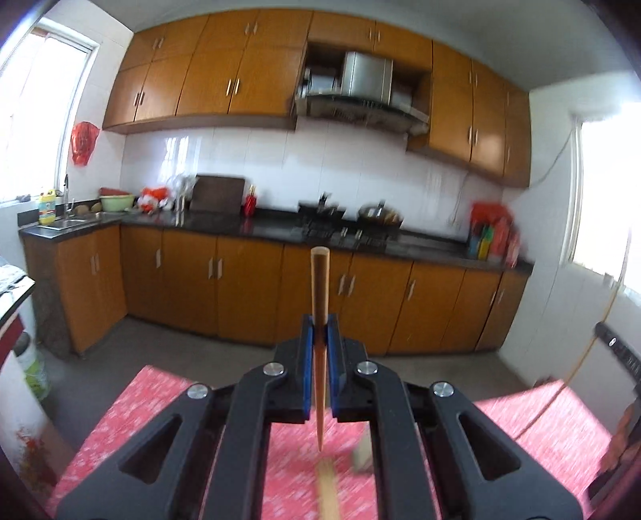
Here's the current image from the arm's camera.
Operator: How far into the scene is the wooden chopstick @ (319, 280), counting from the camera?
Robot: 9.8 cm
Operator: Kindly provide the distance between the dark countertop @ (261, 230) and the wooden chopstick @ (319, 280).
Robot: 136.9 cm
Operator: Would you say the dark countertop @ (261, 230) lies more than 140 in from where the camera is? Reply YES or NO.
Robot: NO
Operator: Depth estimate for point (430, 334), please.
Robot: 155.6 cm
